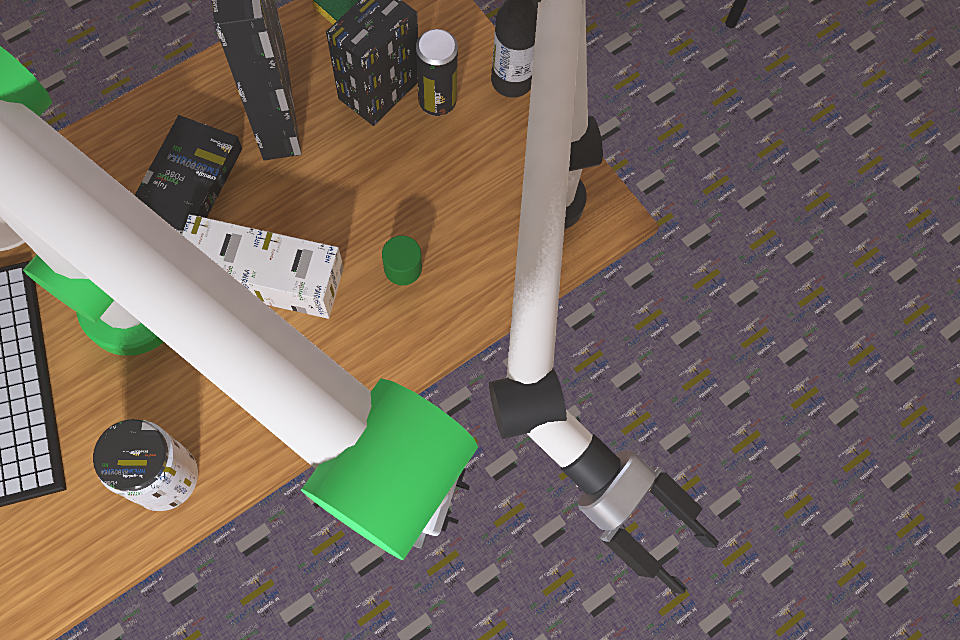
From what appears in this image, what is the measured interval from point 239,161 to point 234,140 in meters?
0.038

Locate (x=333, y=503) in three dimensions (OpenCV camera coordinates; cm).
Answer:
(-10.4, 13.0, 71.2)

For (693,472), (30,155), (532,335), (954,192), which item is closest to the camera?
(30,155)

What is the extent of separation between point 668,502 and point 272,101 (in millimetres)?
662

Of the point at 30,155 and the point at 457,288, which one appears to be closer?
the point at 30,155

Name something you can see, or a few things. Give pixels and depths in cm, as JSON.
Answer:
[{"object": "can", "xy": [437, 71], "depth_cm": 127.6}]

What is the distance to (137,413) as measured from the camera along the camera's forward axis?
124.0cm

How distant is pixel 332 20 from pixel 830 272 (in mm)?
1366

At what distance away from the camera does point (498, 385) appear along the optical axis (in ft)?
3.252

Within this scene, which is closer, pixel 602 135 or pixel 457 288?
pixel 457 288

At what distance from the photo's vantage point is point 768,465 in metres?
2.141

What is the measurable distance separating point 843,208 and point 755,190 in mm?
207

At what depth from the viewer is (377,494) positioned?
714 mm

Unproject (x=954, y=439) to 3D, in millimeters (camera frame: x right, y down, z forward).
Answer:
(1024, 258, 2174)

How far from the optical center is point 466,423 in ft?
7.044

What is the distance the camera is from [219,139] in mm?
1323

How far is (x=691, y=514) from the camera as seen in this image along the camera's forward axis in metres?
1.034

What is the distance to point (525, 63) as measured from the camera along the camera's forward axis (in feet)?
4.341
